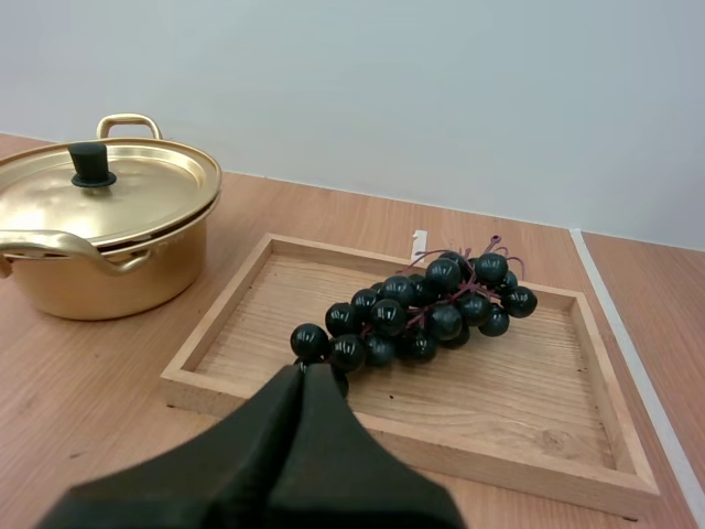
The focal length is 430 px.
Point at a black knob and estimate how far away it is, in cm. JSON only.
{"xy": [89, 157], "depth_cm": 28.1}
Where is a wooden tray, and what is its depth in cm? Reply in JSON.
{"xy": [520, 410], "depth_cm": 25.5}
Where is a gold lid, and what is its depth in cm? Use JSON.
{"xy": [167, 181], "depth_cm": 31.4}
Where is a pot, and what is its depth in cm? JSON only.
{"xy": [104, 215], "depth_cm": 26.9}
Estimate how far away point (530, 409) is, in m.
0.256
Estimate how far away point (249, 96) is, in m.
0.446
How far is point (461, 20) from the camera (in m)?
0.369
